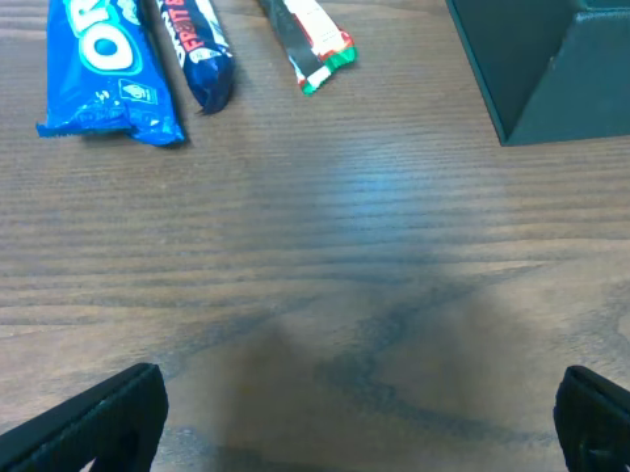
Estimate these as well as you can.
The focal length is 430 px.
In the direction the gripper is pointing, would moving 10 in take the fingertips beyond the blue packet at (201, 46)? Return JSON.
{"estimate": true}
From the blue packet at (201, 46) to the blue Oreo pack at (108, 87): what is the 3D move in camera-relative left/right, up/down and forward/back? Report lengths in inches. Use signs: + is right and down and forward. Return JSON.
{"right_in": -1.5, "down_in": 1.0, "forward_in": -0.7}
